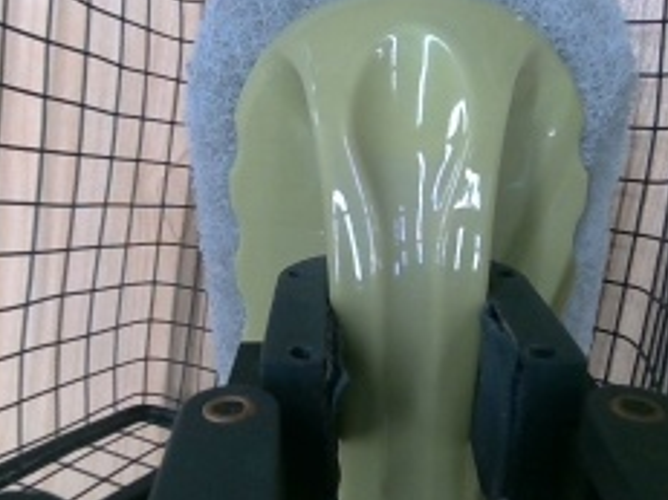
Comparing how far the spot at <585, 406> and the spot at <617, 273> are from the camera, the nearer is the spot at <585, 406>.
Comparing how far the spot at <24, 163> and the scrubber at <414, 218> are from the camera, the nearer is the scrubber at <414, 218>.
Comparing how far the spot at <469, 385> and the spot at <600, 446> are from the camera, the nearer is the spot at <600, 446>.
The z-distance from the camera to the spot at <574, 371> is 7.4 centimetres.
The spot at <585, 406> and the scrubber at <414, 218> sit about 3.1 centimetres from each other.
